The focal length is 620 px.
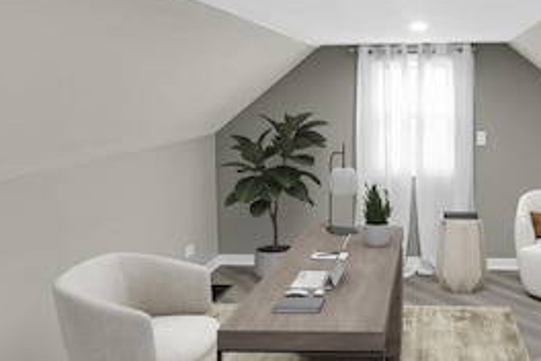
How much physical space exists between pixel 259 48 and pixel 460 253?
241 cm

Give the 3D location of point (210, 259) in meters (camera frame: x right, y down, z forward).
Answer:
(-0.52, 0.72, 6.35)

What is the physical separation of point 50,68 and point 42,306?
5.05 ft

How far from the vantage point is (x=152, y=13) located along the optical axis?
2.78 metres

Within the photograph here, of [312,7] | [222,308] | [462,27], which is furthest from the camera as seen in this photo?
[222,308]

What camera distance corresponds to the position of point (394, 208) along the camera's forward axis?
5979mm

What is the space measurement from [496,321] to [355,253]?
4.93 ft

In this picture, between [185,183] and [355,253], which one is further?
[185,183]

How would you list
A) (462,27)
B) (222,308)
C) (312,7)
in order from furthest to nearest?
(222,308) → (462,27) → (312,7)

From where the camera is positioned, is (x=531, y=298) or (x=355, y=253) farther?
(x=531, y=298)

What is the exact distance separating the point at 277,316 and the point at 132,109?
170 centimetres

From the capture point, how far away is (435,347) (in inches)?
163

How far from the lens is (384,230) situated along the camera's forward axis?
12.6 feet

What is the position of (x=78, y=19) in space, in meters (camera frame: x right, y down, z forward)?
(-0.69, -0.61, 2.47)

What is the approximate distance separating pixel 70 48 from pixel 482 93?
13.4 feet

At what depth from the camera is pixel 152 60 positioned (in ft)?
11.1

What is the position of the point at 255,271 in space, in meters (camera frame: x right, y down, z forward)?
(-0.09, 0.82, 6.09)

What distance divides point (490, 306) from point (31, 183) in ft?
10.9

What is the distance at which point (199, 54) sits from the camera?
3.75 metres

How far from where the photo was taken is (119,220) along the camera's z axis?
4.55m

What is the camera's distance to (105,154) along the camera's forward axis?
169 inches

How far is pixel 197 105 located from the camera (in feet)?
15.9

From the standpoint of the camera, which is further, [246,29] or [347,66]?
[347,66]
